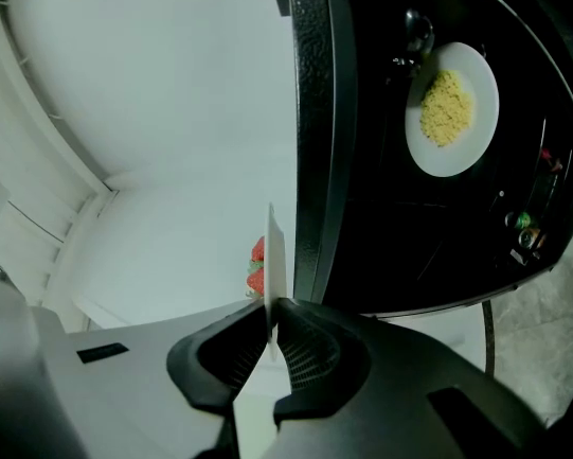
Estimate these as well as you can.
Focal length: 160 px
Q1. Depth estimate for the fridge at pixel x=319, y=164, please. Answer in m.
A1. 0.098 metres

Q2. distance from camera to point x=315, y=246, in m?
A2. 0.134 metres

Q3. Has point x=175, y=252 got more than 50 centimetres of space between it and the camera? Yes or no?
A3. Yes

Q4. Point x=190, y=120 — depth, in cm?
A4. 62.4 centimetres

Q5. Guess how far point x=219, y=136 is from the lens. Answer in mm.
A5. 707 millimetres

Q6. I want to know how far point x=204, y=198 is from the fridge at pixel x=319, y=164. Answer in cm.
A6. 92.6 centimetres

